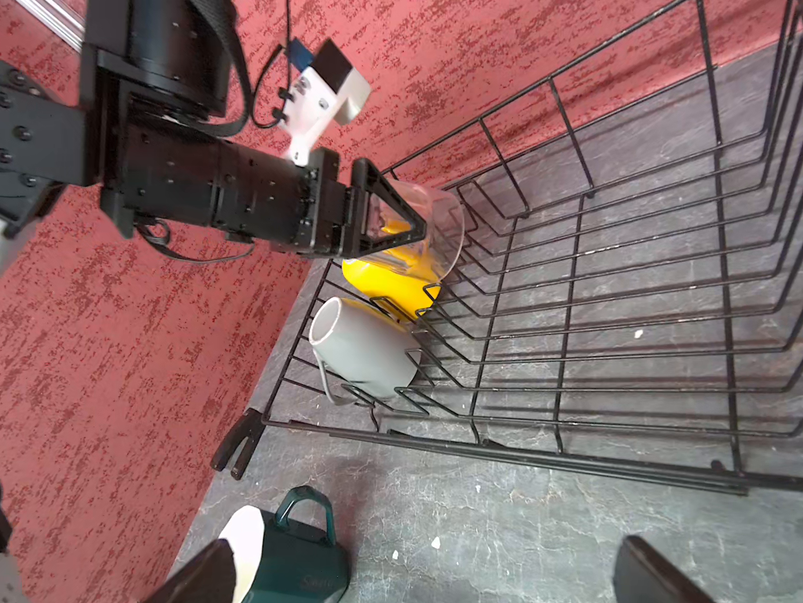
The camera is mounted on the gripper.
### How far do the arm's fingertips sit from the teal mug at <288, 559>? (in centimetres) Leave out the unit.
29.5

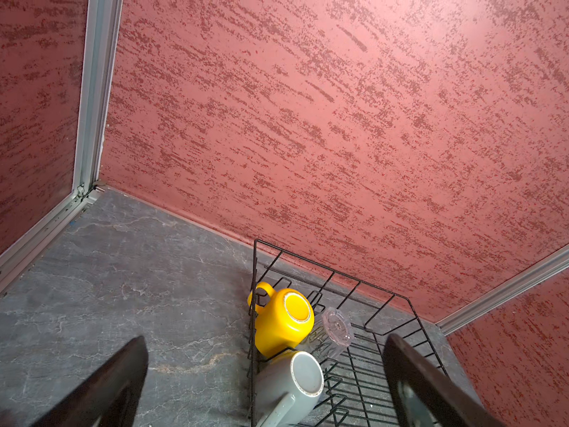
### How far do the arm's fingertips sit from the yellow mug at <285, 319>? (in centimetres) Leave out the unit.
30.4

